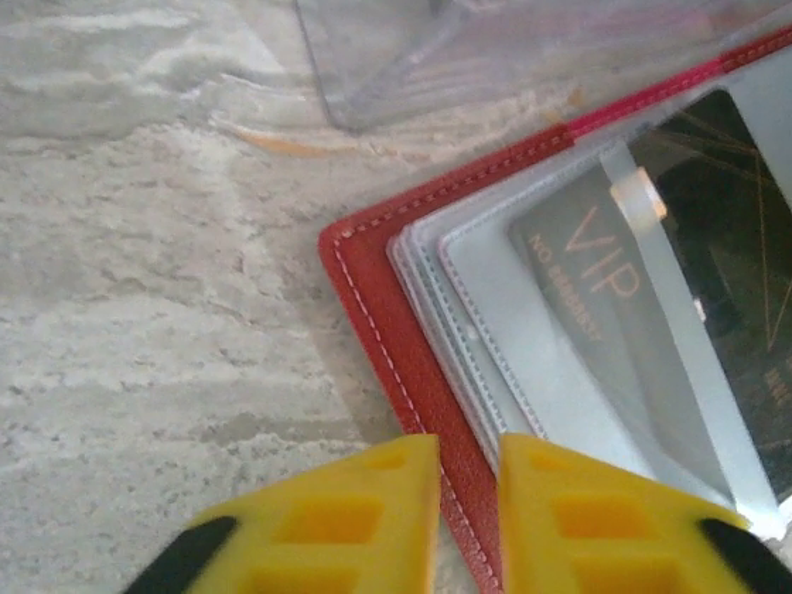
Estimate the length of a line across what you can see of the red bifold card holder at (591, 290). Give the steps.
True size ≈ 10.1 cm
Edges: (607, 107), (786, 525)
Apparent size = √((786 - 607)² + (525 - 107)²) = 455 px
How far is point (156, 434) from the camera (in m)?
0.105
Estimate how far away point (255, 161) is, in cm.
10.9
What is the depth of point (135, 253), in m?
0.105
